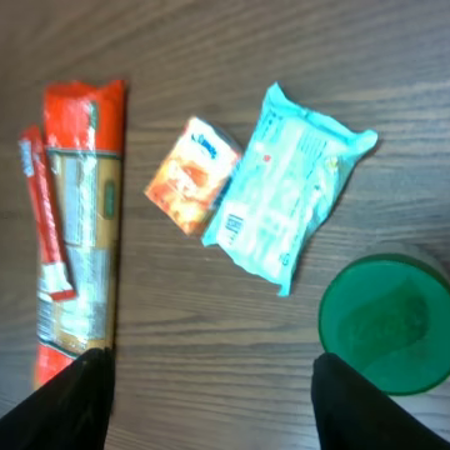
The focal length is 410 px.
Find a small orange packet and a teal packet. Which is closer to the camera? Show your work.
Small orange packet: at (193, 175), depth: about 30.2 cm
Teal packet: at (304, 154), depth: about 26.4 cm
Compare the depths: 26.4 < 30.2
Closer: teal packet
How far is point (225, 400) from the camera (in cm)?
32.8
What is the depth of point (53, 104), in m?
0.357
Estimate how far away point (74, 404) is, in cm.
7.2
